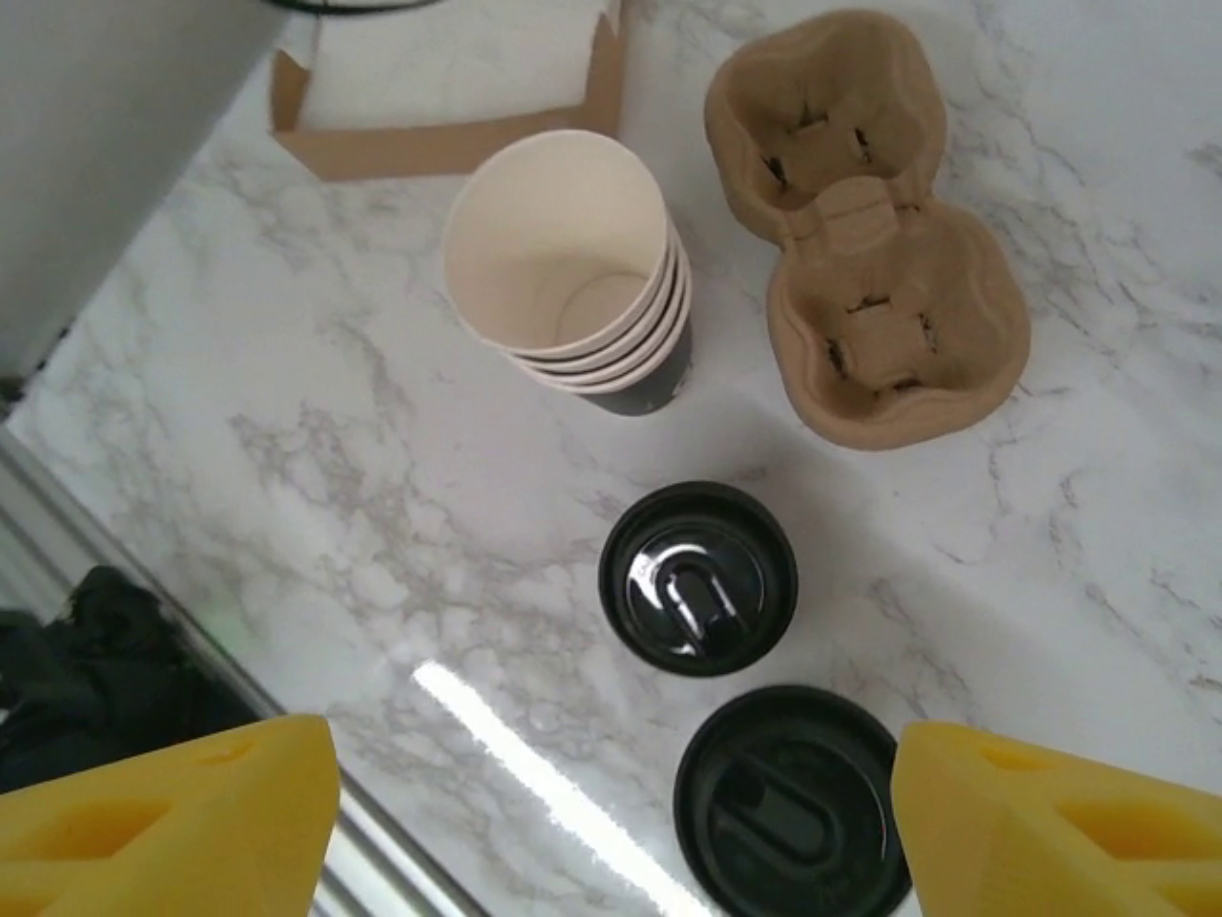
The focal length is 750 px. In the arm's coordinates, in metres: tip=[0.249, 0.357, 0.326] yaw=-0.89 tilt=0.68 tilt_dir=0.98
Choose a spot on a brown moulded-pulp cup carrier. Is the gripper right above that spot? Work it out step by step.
Brown moulded-pulp cup carrier: at (898, 310)
Going straight down, the gripper lands at: (747, 666)
Error right in the picture ≈ 0.078 m
Error up in the picture ≈ 0.172 m
Picture right, in the arm's axes = (cos(yaw), sin(yaw)) = (cos(-0.89), sin(-0.89)) = (0.629, -0.777)
Picture up, in the arm's axes = (-sin(yaw), cos(yaw)) = (0.777, 0.629)
Move = error right × picture right + error up × picture up = 0.078 × (0.629, -0.777) + 0.172 × (0.777, 0.629) = (0.183, 0.048) m
New position = tip + move = (0.249, 0.357) + (0.183, 0.048) = (0.432, 0.405) m
Distance to move = √(0.183² + 0.048²) = 0.189 m
Lined up (within 0.02 m)? 0.189 ≥ 0.02, so no
